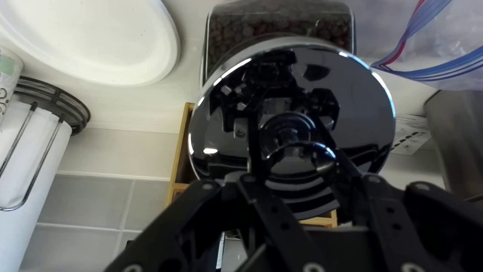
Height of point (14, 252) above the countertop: 26.5 cm
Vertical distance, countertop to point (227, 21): 7.3 cm
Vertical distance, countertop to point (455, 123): 5.6 cm
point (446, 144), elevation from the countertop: 7.1 cm
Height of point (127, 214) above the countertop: 17.5 cm
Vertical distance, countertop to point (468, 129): 7.4 cm
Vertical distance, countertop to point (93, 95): 0.0 cm
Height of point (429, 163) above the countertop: 2.0 cm
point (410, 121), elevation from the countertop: 0.0 cm
